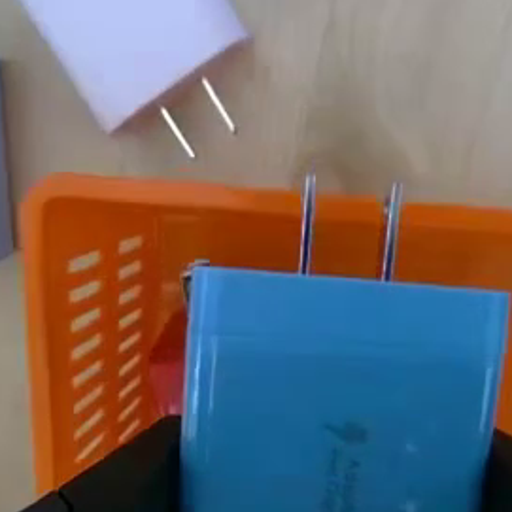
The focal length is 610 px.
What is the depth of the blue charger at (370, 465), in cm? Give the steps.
Real size ≈ 4.4 cm
Opposite edges: (180, 453), (484, 473)
Size in the image = √((484 - 180)² + (473 - 453)²) = 305 px
Distance = focal length × real size / size in the image = 610 × 4.4 / 305 = 8.8 cm
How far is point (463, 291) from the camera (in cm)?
8.6
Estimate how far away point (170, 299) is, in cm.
18.5
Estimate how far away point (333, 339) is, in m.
0.086
